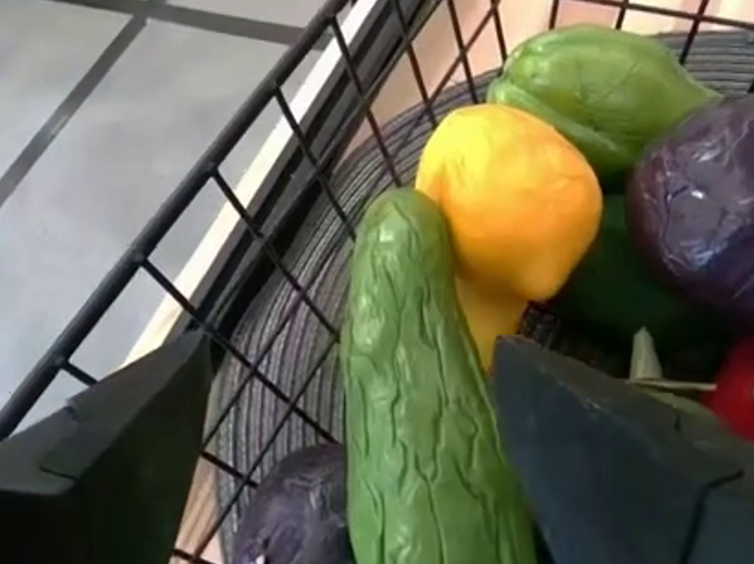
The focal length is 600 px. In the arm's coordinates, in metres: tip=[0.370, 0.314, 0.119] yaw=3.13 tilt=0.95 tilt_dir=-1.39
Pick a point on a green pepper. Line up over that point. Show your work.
Green pepper: at (593, 78)
Spot straight below the gripper: (395, 424)
Gap right in the picture ≈ 0.075 m
Gap up in the picture ≈ 0.117 m
Picture right, in the arm's axes = (cos(yaw), sin(yaw)) = (cos(3.13), sin(3.13)) = (-1.000, 0.012)
Picture up, in the arm's axes = (-sin(yaw), cos(yaw)) = (-0.012, -1.000)
Move = gap right × picture right + gap up × picture up = 0.075 × (-1.000, 0.012) + 0.117 × (-0.012, -1.000) = (-0.076, -0.116) m
Goal = tip + move = (0.370, 0.314) + (-0.076, -0.116) = (0.294, 0.198) m
Length of the move = √((-0.076)² + (-0.116)²) = 0.139 m
Already lined up (within 0.02 m)? 0.139 ≥ 0.02, so no
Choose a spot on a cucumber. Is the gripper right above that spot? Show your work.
Cucumber: at (442, 530)
Spot straight below the gripper: (395, 424)
Gap right in the picture ≈ 0.008 m
Gap up in the picture ≈ -0.024 m
Picture right, in the arm's axes = (cos(yaw), sin(yaw)) = (cos(3.13), sin(3.13)) = (-1.000, 0.012)
Picture up, in the arm's axes = (-sin(yaw), cos(yaw)) = (-0.012, -1.000)
Move = gap right × picture right + gap up × picture up = 0.008 × (-1.000, 0.012) + (-0.024) × (-0.012, -1.000) = (-0.008, 0.024) m
Goal = tip + move = (0.370, 0.314) + (-0.008, 0.024) = (0.362, 0.338) m
Length of the move = √((-0.008)² + 0.024²) = 0.025 m
Lined up (within 0.02 m)? 0.025 ≥ 0.02, so no
